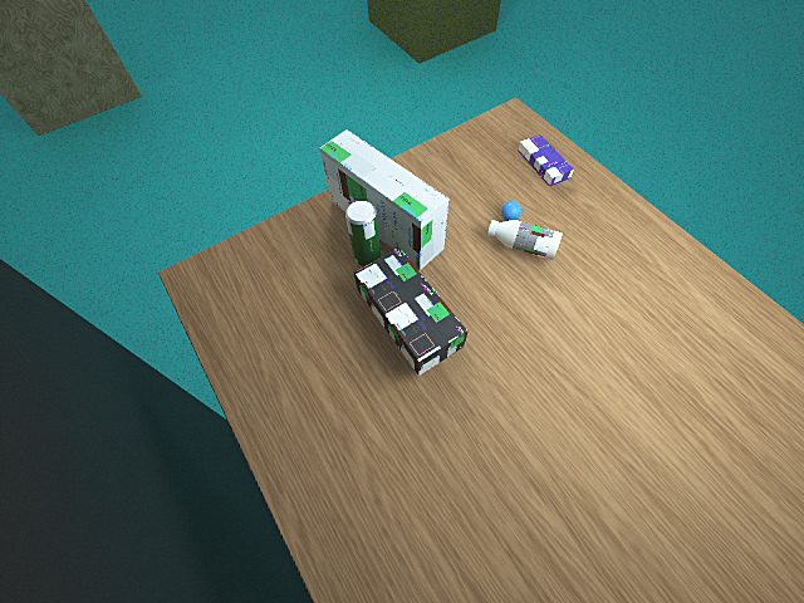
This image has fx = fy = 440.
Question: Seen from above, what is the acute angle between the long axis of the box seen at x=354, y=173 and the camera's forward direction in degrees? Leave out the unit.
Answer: 44

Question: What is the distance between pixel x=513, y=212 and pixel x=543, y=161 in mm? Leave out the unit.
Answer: 168

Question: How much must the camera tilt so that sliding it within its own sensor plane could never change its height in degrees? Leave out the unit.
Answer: 30

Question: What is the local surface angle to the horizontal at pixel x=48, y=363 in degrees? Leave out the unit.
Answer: 90

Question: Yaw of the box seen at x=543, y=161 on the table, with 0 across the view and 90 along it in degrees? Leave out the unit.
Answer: 64

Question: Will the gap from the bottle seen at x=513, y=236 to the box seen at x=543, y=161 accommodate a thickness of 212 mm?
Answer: no

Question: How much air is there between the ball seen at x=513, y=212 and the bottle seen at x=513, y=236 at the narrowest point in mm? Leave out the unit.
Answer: 16

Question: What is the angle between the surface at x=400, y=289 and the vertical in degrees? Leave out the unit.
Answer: 90

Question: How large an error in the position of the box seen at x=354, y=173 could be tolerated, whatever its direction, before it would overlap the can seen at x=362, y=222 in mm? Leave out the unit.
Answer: 19

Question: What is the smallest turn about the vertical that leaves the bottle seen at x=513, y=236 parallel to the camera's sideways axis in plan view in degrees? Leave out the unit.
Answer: 22

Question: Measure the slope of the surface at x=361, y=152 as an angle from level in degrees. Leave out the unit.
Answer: 0

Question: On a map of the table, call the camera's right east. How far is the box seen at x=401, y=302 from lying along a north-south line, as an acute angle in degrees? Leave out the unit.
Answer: 31

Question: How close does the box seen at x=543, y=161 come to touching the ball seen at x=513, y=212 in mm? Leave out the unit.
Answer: 106

